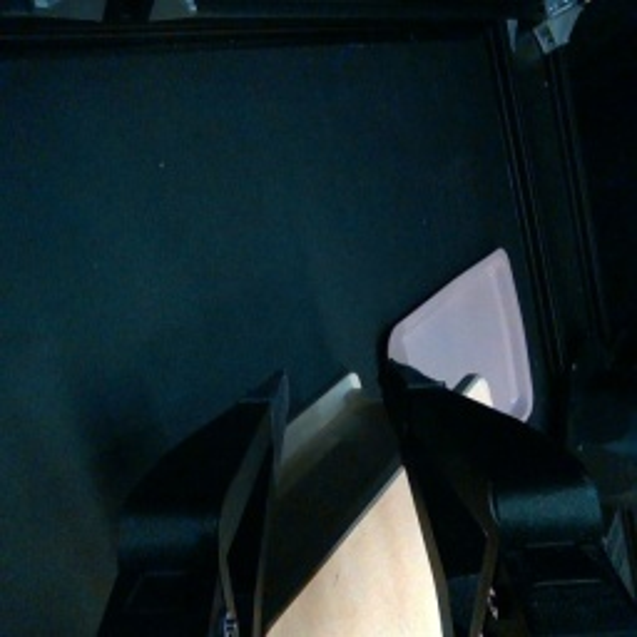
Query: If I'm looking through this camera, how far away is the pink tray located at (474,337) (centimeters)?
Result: 43.7 centimeters
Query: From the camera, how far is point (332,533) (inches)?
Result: 6.4 inches
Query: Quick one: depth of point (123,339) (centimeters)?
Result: 21.8 centimeters
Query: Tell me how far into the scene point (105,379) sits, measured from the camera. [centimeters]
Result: 21.1 centimeters
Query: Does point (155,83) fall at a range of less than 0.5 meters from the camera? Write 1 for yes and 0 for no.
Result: 1
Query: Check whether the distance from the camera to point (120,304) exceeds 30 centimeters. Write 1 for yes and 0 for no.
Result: 0
